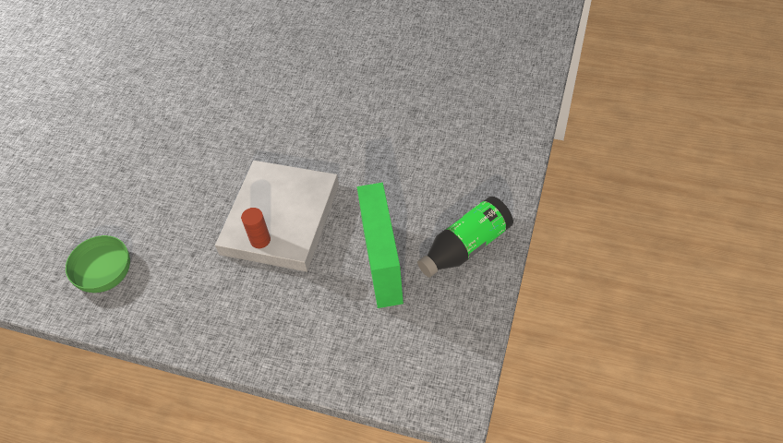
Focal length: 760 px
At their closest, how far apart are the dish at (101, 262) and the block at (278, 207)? 0.133m
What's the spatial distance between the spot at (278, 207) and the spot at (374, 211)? 0.190m
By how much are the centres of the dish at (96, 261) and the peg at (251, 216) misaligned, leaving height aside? 0.249m
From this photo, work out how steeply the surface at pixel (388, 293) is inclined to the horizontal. 90°
